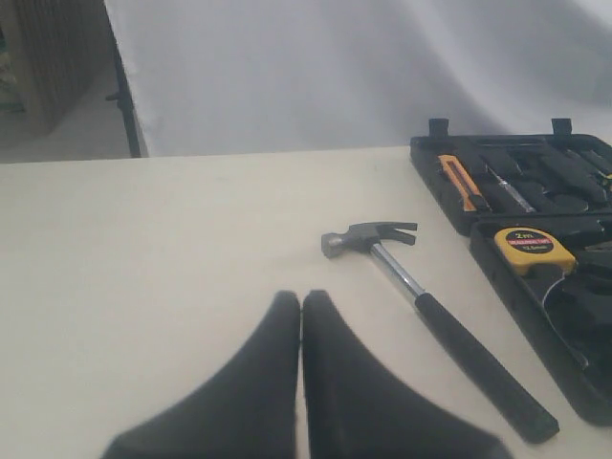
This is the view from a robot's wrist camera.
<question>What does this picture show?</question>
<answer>A claw hammer lies on a pale table beside an open black tool case, with a dark gripper at the bottom edge and a white sheet behind the table.</answer>
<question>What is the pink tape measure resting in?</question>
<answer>The tape measure is yellow, not pink; it's in the black tool case.</answer>
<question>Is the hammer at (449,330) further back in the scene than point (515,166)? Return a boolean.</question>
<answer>False</answer>
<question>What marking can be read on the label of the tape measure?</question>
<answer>Its label is marked "2m".</answer>
